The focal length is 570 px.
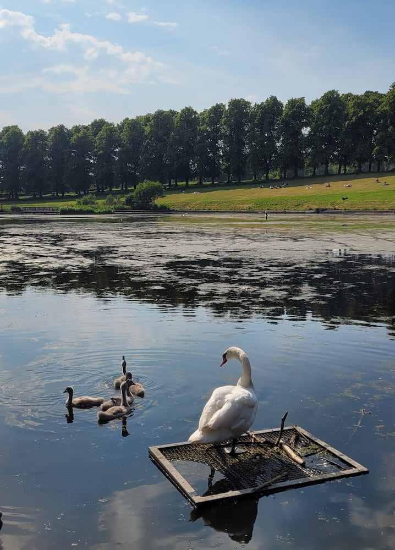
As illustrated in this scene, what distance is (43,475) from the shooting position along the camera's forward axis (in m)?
7.59

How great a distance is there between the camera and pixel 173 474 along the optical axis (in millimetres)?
7316

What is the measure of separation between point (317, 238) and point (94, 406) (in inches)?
1366

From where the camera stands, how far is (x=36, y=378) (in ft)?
37.3

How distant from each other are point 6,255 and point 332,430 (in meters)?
28.3

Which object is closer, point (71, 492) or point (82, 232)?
point (71, 492)

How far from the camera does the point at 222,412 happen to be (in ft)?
25.3

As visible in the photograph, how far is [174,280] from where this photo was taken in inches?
928

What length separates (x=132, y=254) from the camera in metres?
33.6

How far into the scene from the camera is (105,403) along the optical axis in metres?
9.83

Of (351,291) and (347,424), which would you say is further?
(351,291)

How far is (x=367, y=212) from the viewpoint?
256ft

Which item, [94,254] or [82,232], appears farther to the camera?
[82,232]

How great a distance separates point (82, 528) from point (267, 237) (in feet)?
129

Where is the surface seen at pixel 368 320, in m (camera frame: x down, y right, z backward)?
(1.30, 4.90, -16.27)

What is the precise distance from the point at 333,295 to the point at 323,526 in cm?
1424

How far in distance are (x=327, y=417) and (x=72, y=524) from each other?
182 inches

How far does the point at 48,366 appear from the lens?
12.1 m

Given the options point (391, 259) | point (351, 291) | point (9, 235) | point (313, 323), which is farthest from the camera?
point (9, 235)

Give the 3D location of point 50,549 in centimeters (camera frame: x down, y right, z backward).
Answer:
(294, -158, -607)

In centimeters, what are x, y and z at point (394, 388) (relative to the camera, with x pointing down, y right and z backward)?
(212, 367, -1059)

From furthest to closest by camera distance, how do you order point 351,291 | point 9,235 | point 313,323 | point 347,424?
point 9,235 → point 351,291 → point 313,323 → point 347,424

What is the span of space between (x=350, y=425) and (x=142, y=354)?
216 inches
